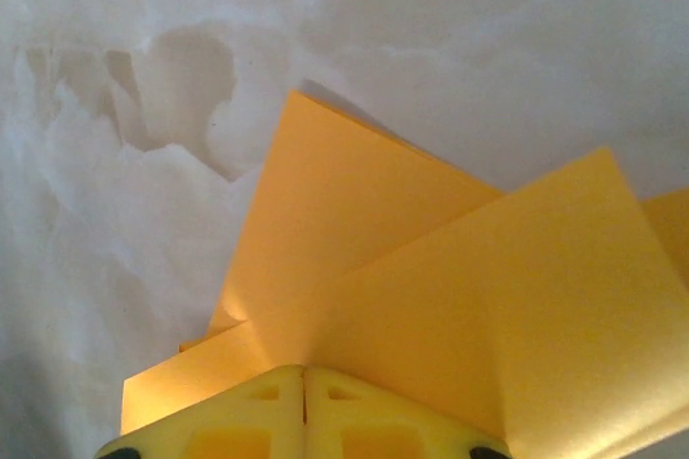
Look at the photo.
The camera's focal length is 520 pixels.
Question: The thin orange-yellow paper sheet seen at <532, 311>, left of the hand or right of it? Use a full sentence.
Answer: Compared with the jaws, the thin orange-yellow paper sheet seen at <532, 311> is off to the right.

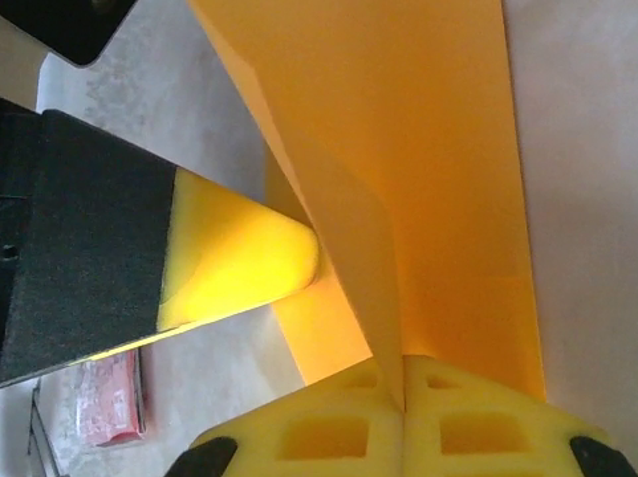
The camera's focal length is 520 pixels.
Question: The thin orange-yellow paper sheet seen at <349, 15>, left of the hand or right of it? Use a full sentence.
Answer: Compared with the jaws, the thin orange-yellow paper sheet seen at <349, 15> is off to the left.

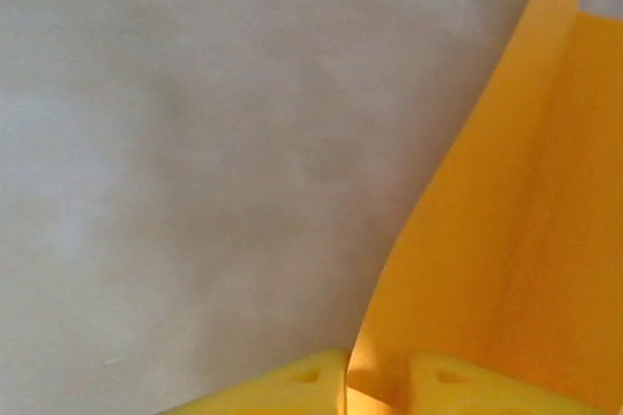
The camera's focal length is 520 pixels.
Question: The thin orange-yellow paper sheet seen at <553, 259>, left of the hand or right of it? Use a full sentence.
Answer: Compared with the jaws, the thin orange-yellow paper sheet seen at <553, 259> is off to the right.

